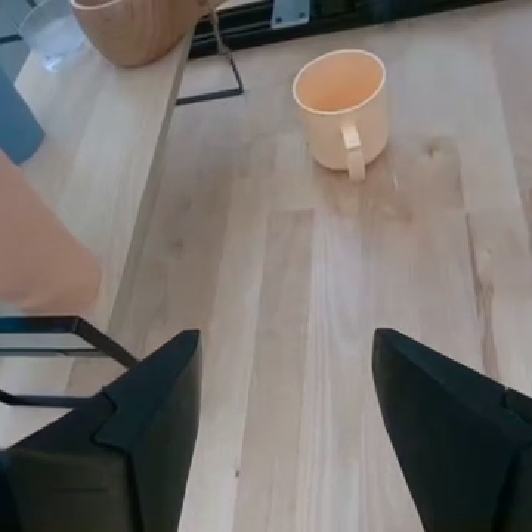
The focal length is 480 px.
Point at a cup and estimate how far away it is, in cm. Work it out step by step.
Pixel: (342, 79)
Edge pixels: (337, 51), (345, 169)
Apparent span = √((345 - 337)² + (169 - 51)²) = 118 px
Actual span ≈ 11.3 cm
Depth = focal length · actual span / apparent span = 480 · 11.3 / 118 = 46.0 cm
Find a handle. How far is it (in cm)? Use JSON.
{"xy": [349, 130], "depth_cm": 42.4}
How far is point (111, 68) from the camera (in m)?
0.460
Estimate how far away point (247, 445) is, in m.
0.389
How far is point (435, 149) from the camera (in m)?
0.483
